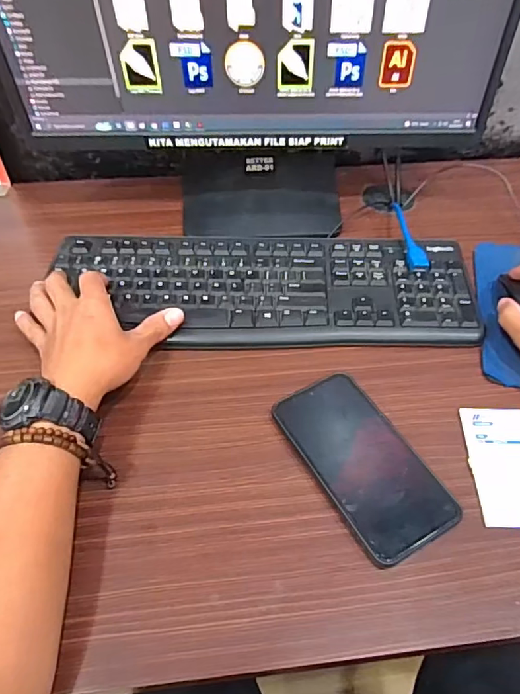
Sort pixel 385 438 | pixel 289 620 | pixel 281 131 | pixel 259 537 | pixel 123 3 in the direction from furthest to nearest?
pixel 281 131
pixel 123 3
pixel 385 438
pixel 259 537
pixel 289 620

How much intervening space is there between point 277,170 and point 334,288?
0.238m

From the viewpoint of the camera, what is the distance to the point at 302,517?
0.349 metres

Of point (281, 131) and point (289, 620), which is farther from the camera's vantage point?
point (281, 131)

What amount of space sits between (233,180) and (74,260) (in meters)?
0.231

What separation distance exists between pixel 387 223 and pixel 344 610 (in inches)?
17.96

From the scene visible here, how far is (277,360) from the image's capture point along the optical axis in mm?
455

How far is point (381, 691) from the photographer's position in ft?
2.856

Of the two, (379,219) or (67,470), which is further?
(379,219)

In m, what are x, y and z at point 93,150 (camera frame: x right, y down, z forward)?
(-0.218, -0.251, 0.693)

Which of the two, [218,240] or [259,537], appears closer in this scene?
[259,537]

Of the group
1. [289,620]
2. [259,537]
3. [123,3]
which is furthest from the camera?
[123,3]

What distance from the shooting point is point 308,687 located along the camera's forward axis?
0.865 metres

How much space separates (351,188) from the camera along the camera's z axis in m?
0.652

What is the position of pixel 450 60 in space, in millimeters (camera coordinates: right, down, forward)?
(194, -280, 515)

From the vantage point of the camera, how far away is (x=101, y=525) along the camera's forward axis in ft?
1.142

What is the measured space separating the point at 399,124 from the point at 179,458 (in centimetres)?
43.3

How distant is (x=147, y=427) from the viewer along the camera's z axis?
1.350 feet

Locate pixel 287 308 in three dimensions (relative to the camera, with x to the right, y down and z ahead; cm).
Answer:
(2.8, -3.3, 47.4)

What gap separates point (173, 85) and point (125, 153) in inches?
7.43

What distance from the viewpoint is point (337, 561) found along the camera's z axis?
0.325 m

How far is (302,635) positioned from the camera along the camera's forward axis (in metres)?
0.293
